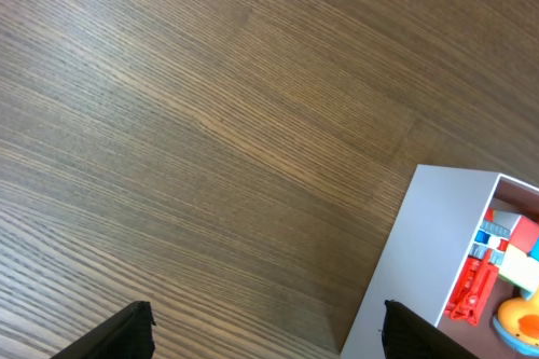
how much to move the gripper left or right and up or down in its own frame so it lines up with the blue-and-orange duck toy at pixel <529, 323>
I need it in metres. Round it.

0.23 right, 0.17 down

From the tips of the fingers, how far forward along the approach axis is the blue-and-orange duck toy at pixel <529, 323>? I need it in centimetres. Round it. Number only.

16

